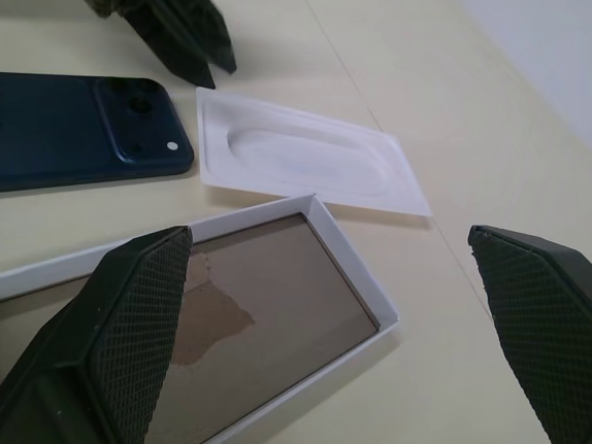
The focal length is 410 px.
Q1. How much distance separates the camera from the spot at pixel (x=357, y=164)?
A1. Around 29.4 cm

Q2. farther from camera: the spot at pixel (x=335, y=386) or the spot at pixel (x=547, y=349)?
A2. The spot at pixel (x=335, y=386)

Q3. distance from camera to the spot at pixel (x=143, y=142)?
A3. Around 22.3 cm

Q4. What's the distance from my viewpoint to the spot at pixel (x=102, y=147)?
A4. Around 21.1 cm

